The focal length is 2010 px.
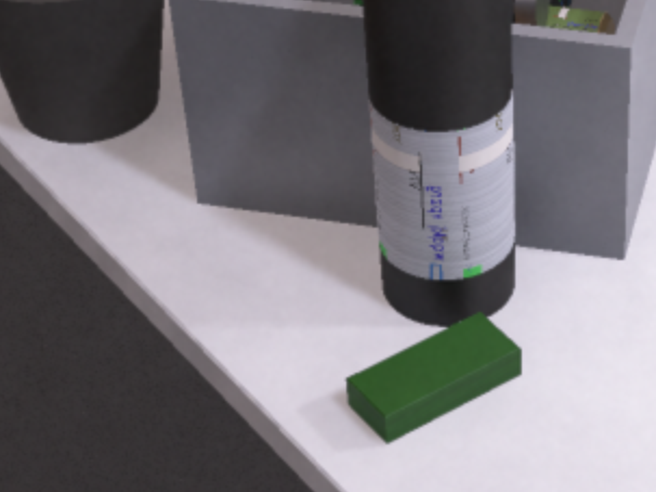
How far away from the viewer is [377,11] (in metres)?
1.158

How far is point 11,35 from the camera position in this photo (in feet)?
4.592

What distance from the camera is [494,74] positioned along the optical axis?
1.180 meters

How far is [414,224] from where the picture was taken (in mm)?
1242

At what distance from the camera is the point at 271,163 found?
1.363m

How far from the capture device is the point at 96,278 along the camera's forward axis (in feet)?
7.862
